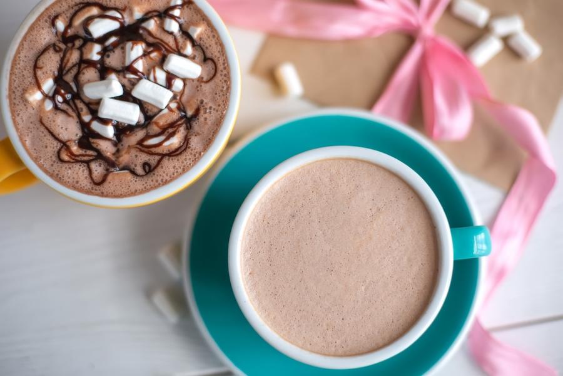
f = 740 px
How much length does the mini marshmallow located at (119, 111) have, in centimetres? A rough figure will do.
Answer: 2 cm
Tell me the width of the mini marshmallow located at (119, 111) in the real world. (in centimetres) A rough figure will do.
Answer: 1 cm
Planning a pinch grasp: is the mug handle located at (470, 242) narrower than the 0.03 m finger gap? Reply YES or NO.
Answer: YES
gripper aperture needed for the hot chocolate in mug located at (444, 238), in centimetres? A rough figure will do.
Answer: 10 cm
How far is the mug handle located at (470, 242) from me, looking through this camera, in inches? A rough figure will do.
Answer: 13 in
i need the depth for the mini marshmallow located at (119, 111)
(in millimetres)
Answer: 322 mm
